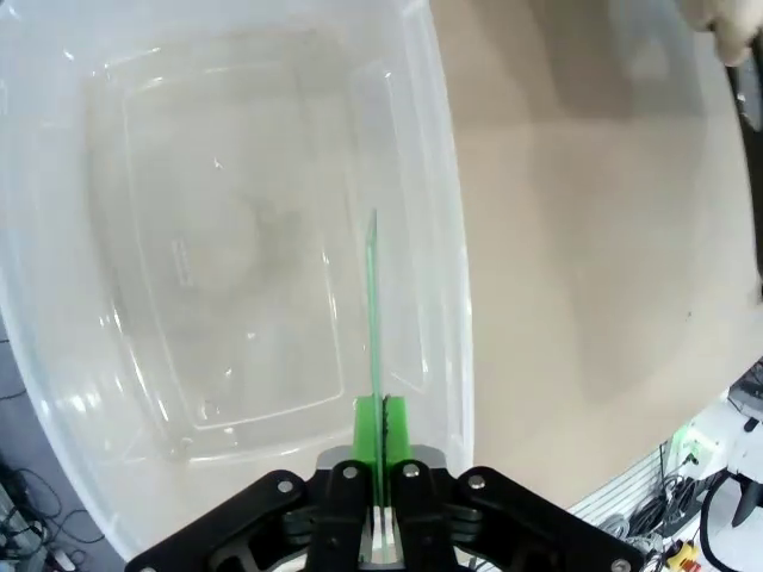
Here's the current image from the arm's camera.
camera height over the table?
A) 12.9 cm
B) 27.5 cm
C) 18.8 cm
B) 27.5 cm
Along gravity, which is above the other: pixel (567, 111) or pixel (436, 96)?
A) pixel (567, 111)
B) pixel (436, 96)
B) pixel (436, 96)
